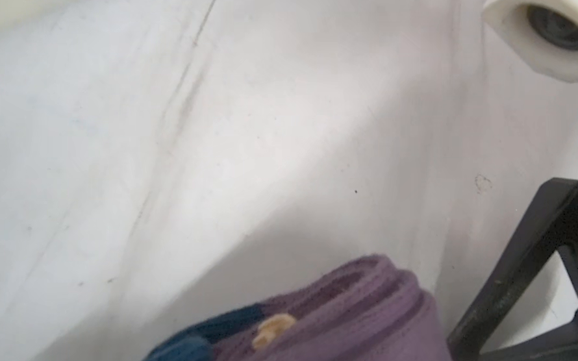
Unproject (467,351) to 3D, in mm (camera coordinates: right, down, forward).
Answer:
(62, 55, 144)

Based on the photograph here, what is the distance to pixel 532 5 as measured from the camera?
10.6 cm

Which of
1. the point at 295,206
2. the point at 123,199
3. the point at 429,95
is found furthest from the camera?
the point at 429,95

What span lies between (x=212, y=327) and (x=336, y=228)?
5.1 centimetres

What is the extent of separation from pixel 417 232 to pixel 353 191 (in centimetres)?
3.1

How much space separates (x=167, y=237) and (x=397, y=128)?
0.320ft

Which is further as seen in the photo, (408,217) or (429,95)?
(429,95)

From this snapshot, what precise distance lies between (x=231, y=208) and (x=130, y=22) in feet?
0.195

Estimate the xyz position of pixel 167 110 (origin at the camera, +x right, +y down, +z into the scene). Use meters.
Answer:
(-0.035, -0.019, 0.131)

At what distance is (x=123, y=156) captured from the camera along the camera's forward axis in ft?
0.399

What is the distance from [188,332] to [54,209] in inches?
1.68

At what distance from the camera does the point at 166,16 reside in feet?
0.460

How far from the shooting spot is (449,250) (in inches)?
6.54

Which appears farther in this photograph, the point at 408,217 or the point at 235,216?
the point at 408,217

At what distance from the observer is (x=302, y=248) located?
137 mm

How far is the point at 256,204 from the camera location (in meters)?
0.135

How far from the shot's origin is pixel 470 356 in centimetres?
14.4

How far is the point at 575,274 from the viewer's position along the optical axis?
0.485ft

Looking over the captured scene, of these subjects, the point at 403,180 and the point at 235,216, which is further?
the point at 403,180

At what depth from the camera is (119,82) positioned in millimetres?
127

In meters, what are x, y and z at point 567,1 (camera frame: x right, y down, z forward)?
(0.060, -0.036, 0.088)

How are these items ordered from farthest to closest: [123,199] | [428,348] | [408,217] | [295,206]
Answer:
[408,217], [295,206], [123,199], [428,348]
